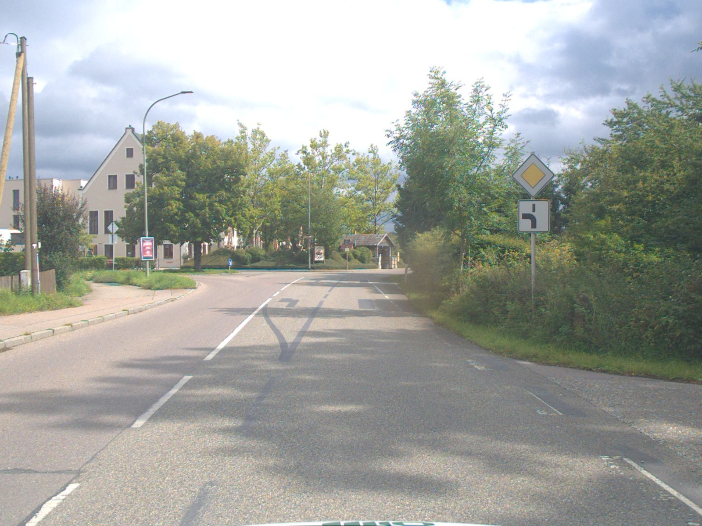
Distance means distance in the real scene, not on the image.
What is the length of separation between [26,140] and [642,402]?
20888 mm

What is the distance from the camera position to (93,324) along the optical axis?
610 inches

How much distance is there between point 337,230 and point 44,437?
63349 millimetres

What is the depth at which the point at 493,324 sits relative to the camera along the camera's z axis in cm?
1517

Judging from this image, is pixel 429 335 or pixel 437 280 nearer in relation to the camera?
pixel 429 335

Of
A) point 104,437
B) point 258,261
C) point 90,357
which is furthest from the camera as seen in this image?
point 258,261

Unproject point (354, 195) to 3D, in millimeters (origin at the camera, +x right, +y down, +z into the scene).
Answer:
(357, -7108, 78639)

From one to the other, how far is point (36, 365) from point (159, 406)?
3594 millimetres

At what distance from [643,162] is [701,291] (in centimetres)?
1508

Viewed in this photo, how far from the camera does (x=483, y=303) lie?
15.9 meters

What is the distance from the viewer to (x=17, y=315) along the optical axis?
18106 millimetres

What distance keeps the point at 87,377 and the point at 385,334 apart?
7.20m

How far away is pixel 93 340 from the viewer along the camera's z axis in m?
13.1

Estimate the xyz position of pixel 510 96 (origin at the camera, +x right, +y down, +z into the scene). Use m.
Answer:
(4.44, -4.44, 19.81)

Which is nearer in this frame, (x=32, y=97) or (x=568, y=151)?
(x=32, y=97)

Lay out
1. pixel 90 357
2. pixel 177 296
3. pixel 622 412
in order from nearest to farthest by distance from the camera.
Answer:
1. pixel 622 412
2. pixel 90 357
3. pixel 177 296

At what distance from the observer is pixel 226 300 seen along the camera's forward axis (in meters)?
25.3

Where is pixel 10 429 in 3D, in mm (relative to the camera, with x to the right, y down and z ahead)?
(-3024, 1413, 6258)

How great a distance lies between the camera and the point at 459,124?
18002 mm

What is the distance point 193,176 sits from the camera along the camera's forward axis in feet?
185

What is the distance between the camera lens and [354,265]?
242 ft

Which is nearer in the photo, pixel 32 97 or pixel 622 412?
pixel 622 412

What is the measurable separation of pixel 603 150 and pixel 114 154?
61.1 m
